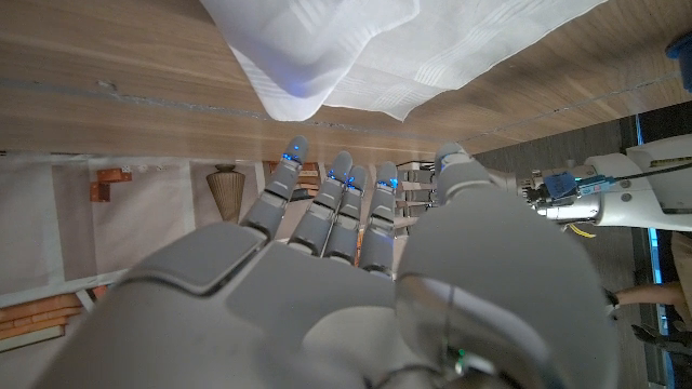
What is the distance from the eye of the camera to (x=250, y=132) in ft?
1.313

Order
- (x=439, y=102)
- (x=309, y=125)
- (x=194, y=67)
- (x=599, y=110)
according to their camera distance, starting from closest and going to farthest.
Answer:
(x=194, y=67) → (x=439, y=102) → (x=309, y=125) → (x=599, y=110)

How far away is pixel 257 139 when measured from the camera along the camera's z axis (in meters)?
0.436

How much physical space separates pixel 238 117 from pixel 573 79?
457 millimetres

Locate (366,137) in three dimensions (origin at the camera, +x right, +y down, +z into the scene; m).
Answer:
(0.032, -0.123, 0.492)

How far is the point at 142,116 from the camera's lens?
307mm

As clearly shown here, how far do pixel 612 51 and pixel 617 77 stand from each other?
100 mm

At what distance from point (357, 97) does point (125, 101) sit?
263mm

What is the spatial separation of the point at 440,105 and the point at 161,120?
1.291 ft

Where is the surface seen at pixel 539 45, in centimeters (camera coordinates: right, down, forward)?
(18.8, -14.5, 24.0)

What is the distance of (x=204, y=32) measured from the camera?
185 mm

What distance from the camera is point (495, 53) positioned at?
24.4cm

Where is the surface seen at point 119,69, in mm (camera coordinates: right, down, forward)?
(-209, -111, 217)

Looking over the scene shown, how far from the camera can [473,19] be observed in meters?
0.196

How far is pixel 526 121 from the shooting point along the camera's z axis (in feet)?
1.570

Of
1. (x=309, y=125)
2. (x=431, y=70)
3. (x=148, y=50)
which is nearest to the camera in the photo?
(x=148, y=50)

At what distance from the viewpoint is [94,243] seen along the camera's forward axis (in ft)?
1.413

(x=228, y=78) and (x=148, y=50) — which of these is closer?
(x=148, y=50)

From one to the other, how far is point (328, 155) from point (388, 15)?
0.425 metres

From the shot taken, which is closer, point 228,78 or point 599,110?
point 228,78

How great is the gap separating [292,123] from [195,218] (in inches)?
12.14

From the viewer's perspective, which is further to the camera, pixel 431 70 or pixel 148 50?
pixel 431 70

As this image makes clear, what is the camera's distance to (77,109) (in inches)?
10.92
